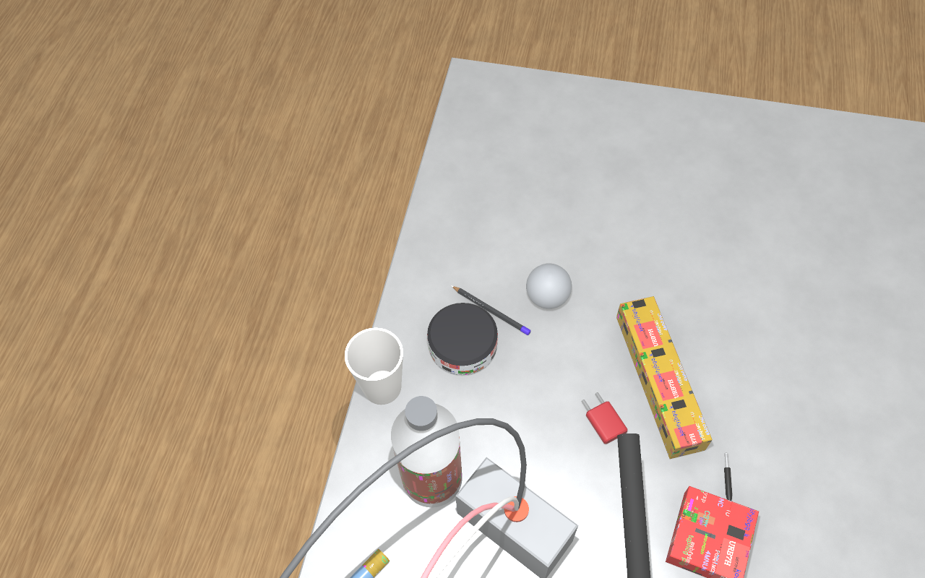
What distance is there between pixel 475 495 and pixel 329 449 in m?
0.930

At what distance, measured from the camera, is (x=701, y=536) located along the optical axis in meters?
0.910

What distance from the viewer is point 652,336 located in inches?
40.17

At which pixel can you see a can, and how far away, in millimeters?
(462,338), 1027 millimeters

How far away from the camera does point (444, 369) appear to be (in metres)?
1.038

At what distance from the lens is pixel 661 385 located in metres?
0.989

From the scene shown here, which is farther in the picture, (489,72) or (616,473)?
(489,72)

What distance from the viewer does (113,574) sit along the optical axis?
5.430ft

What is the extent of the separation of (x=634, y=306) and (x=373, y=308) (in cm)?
98.4

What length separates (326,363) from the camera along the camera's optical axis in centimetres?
186.9

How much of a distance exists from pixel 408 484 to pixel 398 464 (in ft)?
0.127

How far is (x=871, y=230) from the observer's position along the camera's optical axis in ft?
3.714

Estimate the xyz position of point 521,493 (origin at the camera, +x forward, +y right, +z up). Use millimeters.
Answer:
(860, 59, -205)

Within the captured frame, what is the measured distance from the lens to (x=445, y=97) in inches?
49.84

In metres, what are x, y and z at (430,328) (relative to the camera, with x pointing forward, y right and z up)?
(1.035, -0.039, -0.047)

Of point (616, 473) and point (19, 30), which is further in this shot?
point (19, 30)

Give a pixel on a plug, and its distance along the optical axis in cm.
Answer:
[728, 478], 96.2 cm

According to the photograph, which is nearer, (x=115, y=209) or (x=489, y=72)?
(x=489, y=72)

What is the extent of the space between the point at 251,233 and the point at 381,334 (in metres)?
1.160
